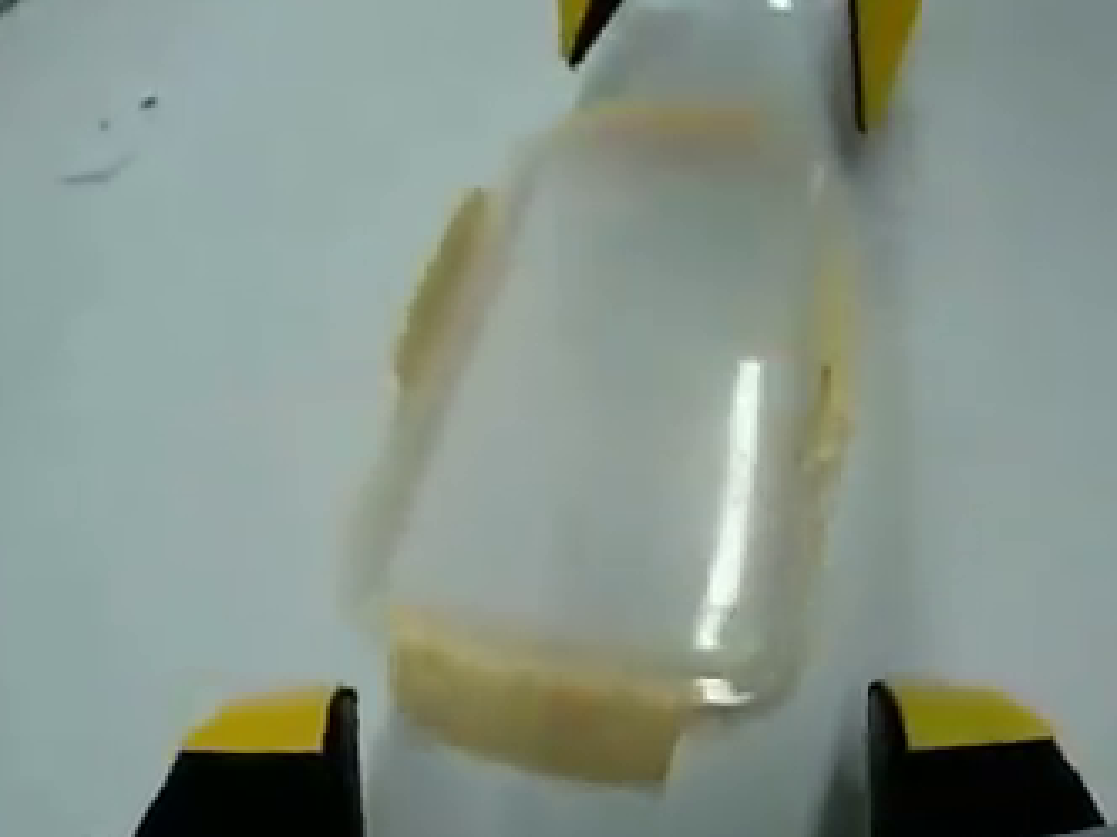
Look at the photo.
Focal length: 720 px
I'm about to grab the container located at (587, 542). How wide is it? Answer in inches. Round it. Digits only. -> 5
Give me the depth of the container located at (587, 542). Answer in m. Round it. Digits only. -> 0.16
